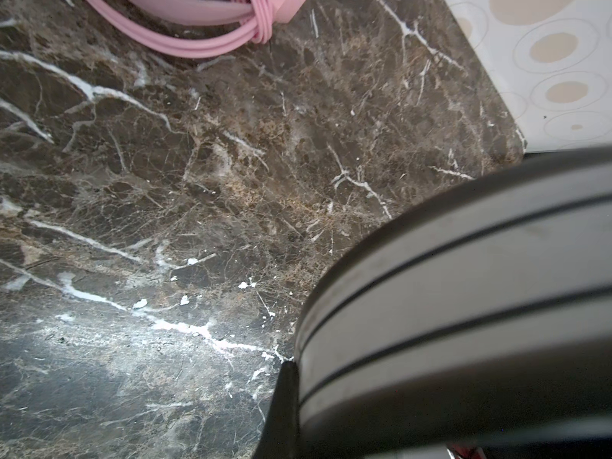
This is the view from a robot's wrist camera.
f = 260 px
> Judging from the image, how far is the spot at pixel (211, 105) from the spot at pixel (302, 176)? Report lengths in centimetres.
12.4 cm
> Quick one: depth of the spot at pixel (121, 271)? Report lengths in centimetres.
23.4 cm
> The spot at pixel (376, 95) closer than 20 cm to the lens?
No
